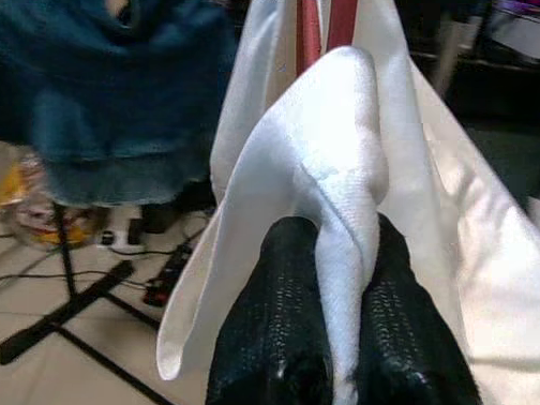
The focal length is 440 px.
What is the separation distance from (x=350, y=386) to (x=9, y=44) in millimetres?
730

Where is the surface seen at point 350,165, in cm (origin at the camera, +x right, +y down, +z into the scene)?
(1.4, -0.6, 7.2)

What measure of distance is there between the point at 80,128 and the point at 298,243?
71.8 centimetres

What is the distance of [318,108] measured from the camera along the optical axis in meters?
0.083

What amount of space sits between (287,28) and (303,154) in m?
0.079

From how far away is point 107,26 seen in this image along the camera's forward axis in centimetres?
62.4

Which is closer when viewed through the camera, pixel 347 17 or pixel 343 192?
pixel 343 192

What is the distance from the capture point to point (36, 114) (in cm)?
68.8

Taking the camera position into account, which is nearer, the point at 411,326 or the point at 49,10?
the point at 411,326

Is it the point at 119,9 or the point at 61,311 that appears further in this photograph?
the point at 61,311

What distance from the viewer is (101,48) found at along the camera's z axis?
62.4cm

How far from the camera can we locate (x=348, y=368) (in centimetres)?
6.3

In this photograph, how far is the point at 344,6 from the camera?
0.104 metres

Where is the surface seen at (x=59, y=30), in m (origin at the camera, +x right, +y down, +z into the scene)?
(-0.299, -0.245, 0.614)

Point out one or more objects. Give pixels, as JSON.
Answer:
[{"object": "blue garment", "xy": [105, 63]}]

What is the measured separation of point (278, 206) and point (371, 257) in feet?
0.116

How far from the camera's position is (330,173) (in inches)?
2.86

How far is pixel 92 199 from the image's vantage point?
0.781 metres
